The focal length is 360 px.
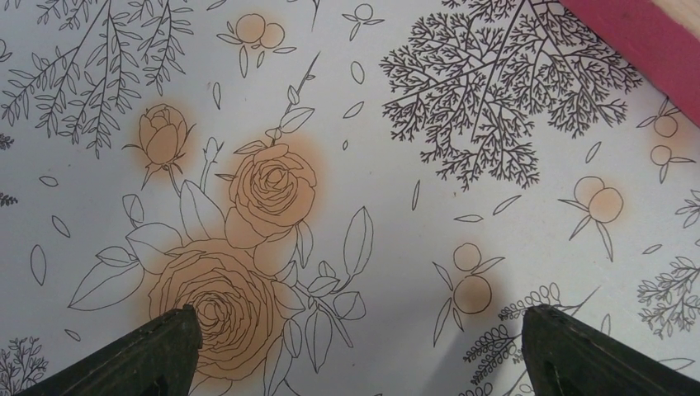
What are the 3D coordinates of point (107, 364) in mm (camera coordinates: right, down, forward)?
(-44, 30, 64)

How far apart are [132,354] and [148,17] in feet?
0.34

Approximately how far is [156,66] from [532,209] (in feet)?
0.41

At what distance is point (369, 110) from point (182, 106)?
0.194 feet

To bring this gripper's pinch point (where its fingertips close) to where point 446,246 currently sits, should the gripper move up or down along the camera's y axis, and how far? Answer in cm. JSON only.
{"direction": "up", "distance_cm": 2.0}

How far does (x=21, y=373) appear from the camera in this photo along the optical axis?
0.11 meters

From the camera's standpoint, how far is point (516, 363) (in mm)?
102

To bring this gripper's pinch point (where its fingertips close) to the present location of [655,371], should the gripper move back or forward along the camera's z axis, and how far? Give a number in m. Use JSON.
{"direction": "back", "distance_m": 0.037}

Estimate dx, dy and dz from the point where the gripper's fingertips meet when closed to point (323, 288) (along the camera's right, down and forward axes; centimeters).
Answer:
(-1.0, -0.7, 1.1)

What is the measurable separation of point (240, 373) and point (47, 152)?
0.307 ft

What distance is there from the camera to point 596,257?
10.3cm

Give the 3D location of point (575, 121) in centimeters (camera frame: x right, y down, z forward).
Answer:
(6.8, -2.3, 10.7)

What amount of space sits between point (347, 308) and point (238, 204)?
4.5 centimetres

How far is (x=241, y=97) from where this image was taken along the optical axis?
4.42 inches

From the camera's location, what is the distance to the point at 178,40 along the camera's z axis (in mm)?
115

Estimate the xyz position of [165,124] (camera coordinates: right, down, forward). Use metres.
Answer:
(-0.059, -0.023, 0.113)

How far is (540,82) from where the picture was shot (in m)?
0.11

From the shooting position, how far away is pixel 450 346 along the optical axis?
0.338ft

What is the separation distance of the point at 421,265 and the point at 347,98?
0.182 ft

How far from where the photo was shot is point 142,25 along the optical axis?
11.6 cm

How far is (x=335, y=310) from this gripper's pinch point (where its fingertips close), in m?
0.01

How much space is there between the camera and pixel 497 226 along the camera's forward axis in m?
0.10
